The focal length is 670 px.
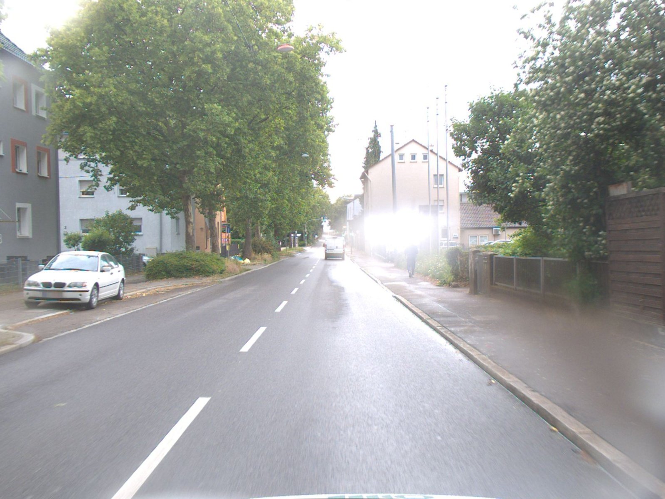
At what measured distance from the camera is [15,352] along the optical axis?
9.65 meters

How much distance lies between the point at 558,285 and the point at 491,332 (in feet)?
10.0

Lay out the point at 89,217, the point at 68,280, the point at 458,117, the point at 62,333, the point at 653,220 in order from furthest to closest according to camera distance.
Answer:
1. the point at 89,217
2. the point at 68,280
3. the point at 458,117
4. the point at 62,333
5. the point at 653,220

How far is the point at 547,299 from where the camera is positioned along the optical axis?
13986 millimetres

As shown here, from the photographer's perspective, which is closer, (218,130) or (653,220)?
(653,220)

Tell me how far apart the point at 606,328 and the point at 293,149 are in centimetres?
4438

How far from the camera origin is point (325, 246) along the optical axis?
67066mm

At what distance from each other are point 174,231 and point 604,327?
136 ft

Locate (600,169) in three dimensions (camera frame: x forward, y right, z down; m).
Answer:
(10.90, 4.39, -1.25)

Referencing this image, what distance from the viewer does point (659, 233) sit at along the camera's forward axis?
29.9ft

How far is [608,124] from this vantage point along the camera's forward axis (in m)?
10.4

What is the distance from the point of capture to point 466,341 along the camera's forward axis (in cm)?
1040

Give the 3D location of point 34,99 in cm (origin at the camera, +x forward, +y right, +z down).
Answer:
(3299, -1455, -696)

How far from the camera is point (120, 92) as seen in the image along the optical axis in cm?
2610

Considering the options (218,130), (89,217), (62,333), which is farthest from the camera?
(89,217)

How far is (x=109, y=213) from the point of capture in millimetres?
39469

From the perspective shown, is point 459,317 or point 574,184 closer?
point 574,184

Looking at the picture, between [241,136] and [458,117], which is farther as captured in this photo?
[241,136]

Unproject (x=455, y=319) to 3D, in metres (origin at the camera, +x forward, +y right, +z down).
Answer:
(13.30, 2.44, 1.33)

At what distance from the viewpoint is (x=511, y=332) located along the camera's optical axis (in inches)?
433

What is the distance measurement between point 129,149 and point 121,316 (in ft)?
46.7

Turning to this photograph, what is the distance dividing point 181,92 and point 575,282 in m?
19.7

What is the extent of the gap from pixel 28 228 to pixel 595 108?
2882cm
